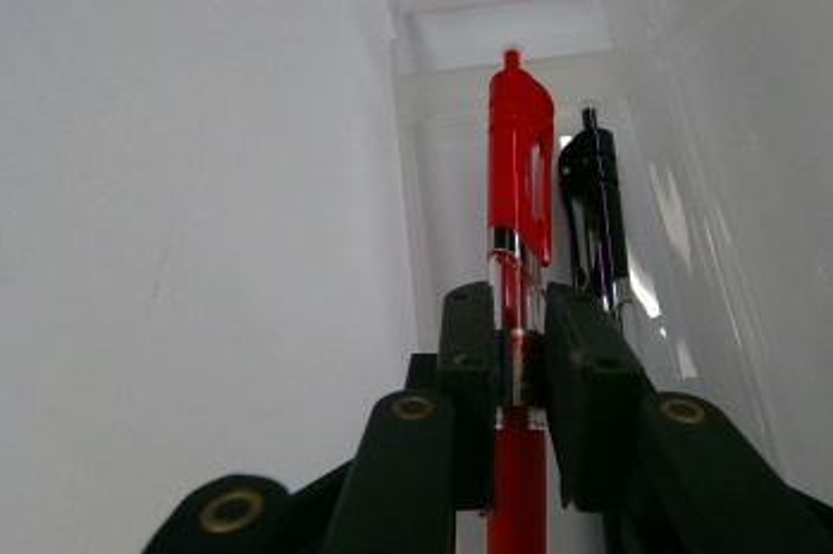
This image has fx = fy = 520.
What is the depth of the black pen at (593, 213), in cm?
13.5
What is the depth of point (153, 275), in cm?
14.4
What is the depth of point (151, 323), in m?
0.14
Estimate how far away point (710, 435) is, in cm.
6.2
